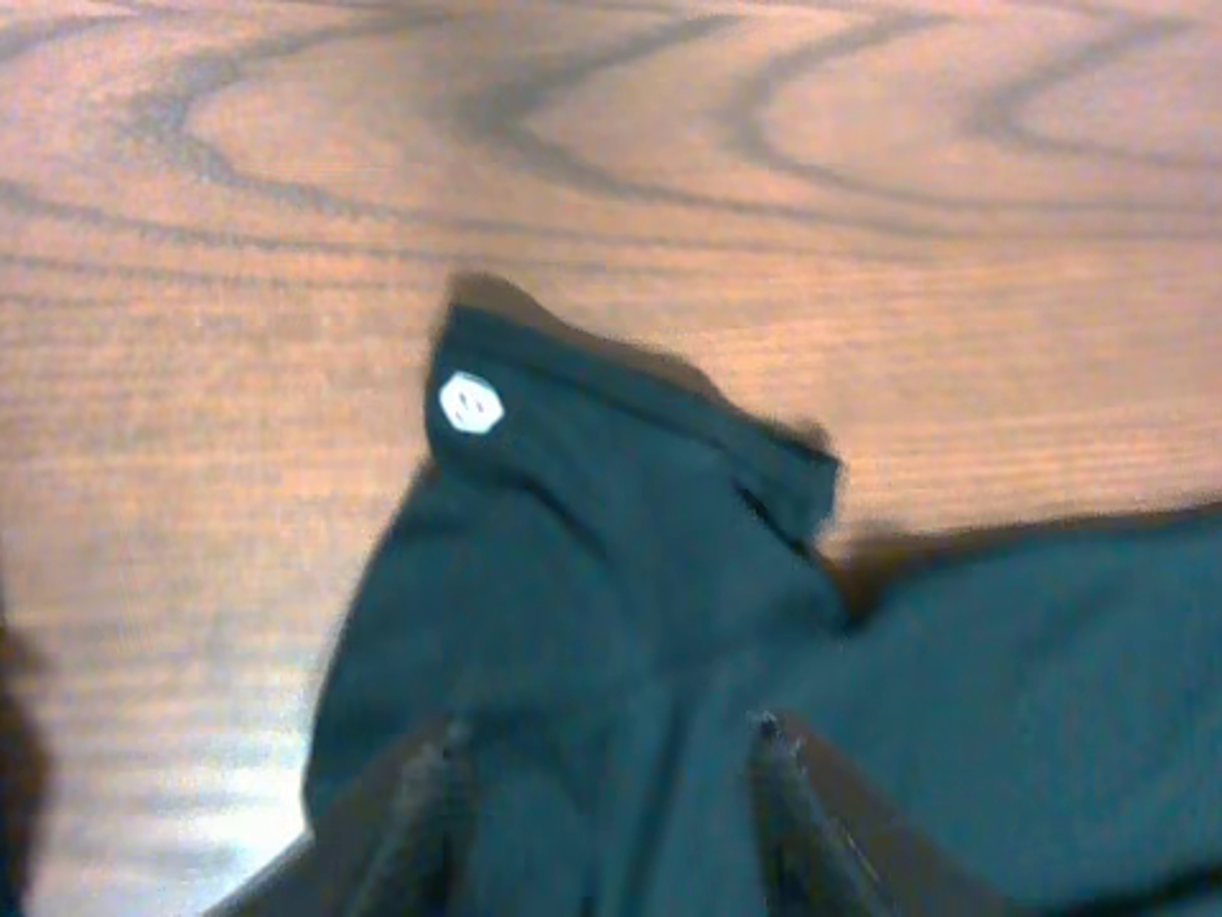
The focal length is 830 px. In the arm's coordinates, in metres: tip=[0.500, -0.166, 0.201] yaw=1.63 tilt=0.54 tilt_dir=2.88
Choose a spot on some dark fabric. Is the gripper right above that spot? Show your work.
Dark fabric: pixel (1118, 701)
Where the gripper would land: (503, 586)
Offset right in the picture ≈ 0.249 m
Offset up in the picture ≈ -0.049 m
Picture right, in the arm's axes = (cos(yaw), sin(yaw)) = (cos(1.63), sin(1.63)) = (-0.059, 0.998)
Picture up, in the arm's axes = (-sin(yaw), cos(yaw)) = (-0.998, -0.059)
Move = offset right * picture right + offset up * picture up = 0.249 * (-0.059, 0.998) + (-0.049) * (-0.998, -0.059) = (0.034, 0.251) m
New position = tip + move = (0.500, -0.166) + (0.034, 0.251) = (0.534, 0.085) m
Distance to move = sqrt(0.034^2 + 0.251^2) = 0.253 m
Lined up (within 0.02 m)? 0.253 >= 0.02, so no
